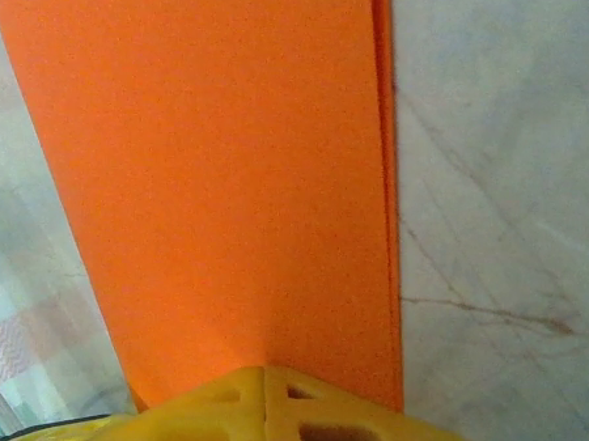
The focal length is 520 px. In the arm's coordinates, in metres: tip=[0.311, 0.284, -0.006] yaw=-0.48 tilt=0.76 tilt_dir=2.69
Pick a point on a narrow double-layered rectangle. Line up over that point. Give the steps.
Narrow double-layered rectangle: pixel (204, 122)
Where the gripper would land: (270, 396)
Offset right in the image ≈ -0.003 m
Offset up in the image ≈ 0.053 m
Image right, in the arm's axes = (cos(yaw), sin(yaw)) = (cos(-0.48), sin(-0.48)) = (0.887, -0.462)
Image up, in the arm's axes = (-sin(yaw), cos(yaw)) = (0.462, 0.887)
Move = offset right × image right + offset up × image up = -0.003 × (0.887, -0.462) + 0.053 × (0.462, 0.887) = (0.022, 0.048) m
Target = tip + move = (0.311, 0.284) + (0.022, 0.048) = (0.333, 0.332) m
Distance to move = √(0.022² + 0.048²) = 0.053 m
Lined up before moving (within 0.02 m)? 0.053 ≥ 0.02, so no
